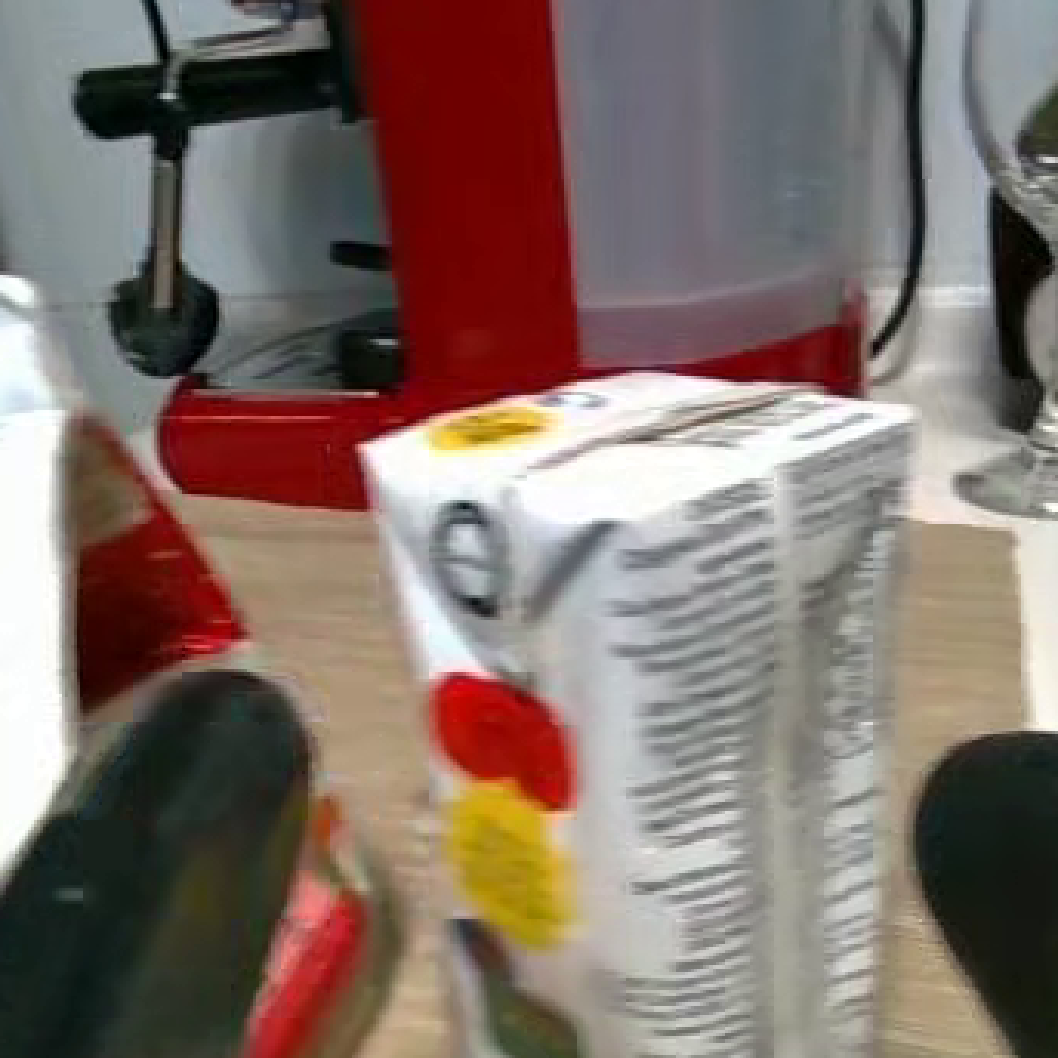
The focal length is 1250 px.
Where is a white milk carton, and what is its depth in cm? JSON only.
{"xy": [646, 562], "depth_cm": 10.3}
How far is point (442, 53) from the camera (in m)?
0.368
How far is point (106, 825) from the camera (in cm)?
7.4
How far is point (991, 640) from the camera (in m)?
0.291
